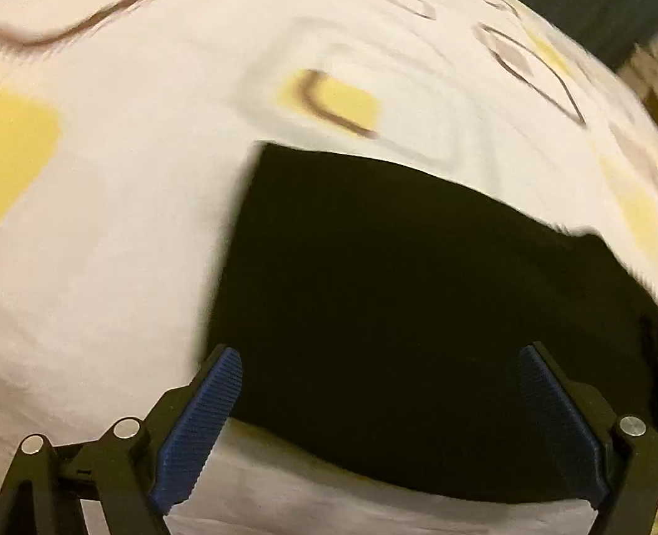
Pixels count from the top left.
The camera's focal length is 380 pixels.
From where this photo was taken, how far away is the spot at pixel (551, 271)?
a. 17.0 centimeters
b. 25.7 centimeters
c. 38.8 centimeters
b

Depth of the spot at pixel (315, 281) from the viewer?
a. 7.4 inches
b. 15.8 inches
a

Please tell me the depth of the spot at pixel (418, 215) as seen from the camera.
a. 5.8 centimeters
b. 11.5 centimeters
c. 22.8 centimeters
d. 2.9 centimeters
c

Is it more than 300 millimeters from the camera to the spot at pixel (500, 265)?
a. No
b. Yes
a

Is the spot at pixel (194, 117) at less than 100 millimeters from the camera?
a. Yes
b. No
b

